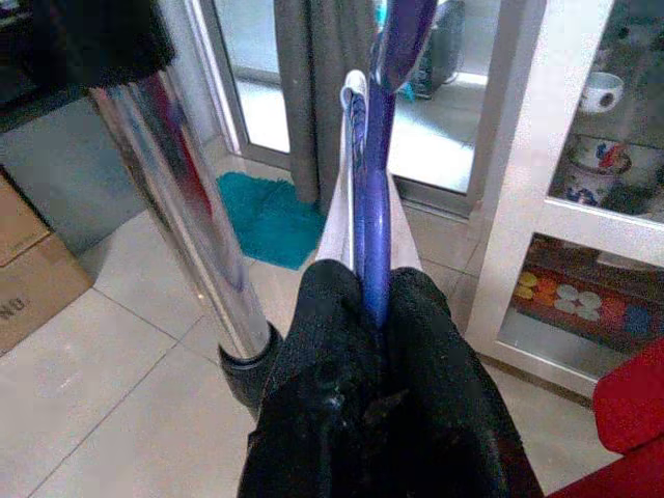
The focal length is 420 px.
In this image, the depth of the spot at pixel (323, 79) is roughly 90.1 cm.
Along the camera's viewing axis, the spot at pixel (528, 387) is 84.5 cm out.
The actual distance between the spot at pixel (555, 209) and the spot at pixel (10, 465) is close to 115.3 cm.
